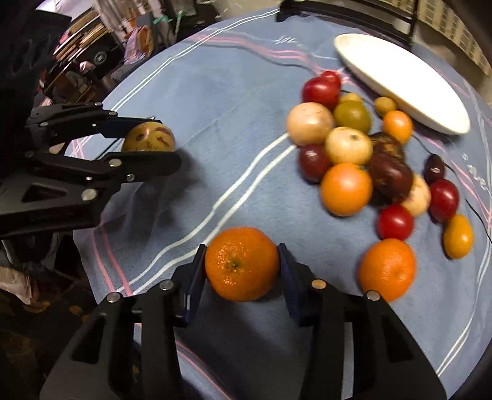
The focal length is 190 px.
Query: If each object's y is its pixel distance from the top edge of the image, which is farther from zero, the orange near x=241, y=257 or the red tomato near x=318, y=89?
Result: The orange.
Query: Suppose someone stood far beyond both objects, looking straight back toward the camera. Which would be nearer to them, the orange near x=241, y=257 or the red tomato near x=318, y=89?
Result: The red tomato.
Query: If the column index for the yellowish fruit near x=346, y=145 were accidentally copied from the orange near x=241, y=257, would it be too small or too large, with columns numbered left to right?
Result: Too small.
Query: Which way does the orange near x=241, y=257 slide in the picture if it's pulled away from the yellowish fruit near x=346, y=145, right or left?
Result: Left.
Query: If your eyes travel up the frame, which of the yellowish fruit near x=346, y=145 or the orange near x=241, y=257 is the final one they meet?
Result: The yellowish fruit.
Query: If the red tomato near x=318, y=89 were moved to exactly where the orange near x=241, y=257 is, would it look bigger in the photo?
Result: Yes.
